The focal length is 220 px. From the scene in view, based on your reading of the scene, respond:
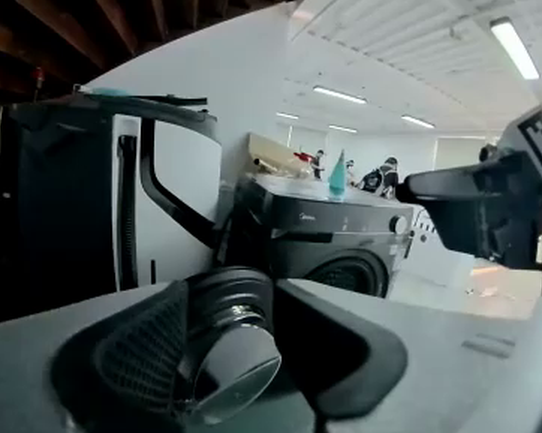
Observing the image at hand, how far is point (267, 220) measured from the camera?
64.4cm

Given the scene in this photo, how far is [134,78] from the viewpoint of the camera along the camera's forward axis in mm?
1356

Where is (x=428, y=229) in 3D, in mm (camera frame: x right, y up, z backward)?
(2255, -261, -3033)

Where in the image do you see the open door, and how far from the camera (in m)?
(366, 273), 0.825 m

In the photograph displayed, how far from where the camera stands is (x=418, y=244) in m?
3.037

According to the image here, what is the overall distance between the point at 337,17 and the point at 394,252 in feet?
8.412

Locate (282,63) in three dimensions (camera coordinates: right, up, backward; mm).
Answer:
(151, 1442, -1858)

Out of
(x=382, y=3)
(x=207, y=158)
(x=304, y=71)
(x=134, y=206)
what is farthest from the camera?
(x=304, y=71)

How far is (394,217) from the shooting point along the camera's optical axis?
77.9 cm

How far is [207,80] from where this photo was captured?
1611mm

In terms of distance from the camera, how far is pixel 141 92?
1.421 meters

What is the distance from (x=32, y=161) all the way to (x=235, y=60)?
5.896 ft

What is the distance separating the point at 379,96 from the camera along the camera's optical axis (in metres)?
4.318

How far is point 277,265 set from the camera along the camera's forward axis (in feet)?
2.215

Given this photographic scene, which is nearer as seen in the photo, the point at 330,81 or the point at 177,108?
the point at 177,108

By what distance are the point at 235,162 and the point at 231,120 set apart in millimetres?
385

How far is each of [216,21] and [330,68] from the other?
101.21 inches

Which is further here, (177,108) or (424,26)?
(424,26)
